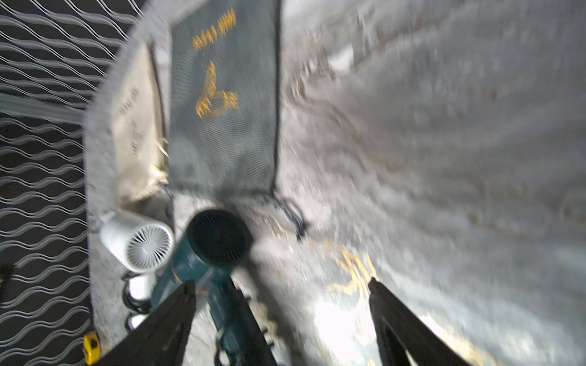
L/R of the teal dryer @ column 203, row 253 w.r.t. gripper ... left
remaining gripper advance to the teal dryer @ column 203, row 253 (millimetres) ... 69
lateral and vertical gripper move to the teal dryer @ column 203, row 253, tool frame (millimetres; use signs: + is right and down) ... (-71, 45)
